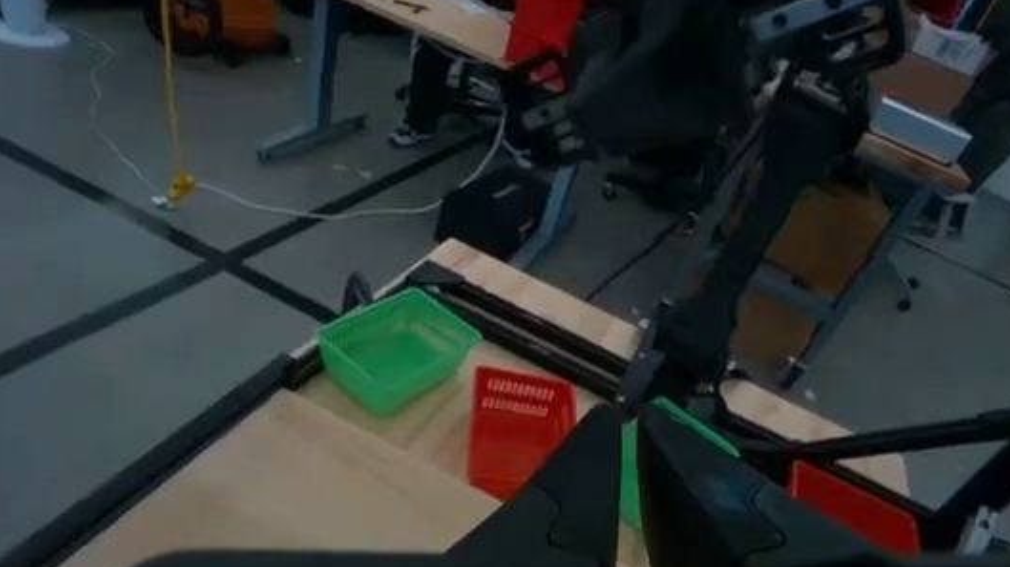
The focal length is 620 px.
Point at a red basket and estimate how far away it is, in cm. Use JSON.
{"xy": [884, 524], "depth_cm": 72.5}
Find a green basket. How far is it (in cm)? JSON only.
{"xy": [396, 346], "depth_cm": 73.8}
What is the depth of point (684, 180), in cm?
352.4
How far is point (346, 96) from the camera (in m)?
3.492
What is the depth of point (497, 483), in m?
0.629
